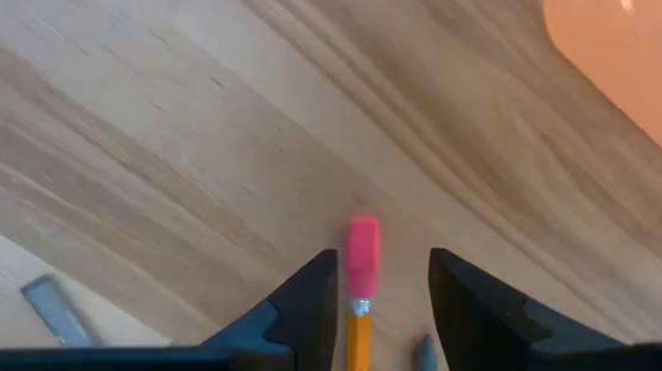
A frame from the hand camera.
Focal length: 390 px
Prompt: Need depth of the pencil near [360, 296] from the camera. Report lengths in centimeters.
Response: 12.9 cm.

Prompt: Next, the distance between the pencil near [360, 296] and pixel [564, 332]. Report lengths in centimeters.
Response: 7.6 cm.

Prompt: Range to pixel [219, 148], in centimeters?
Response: 12.3 cm.

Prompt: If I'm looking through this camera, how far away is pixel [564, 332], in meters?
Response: 0.060 m.

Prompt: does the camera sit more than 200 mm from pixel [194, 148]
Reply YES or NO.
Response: NO.

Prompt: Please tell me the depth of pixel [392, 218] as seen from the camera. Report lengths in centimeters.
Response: 12.6 cm.

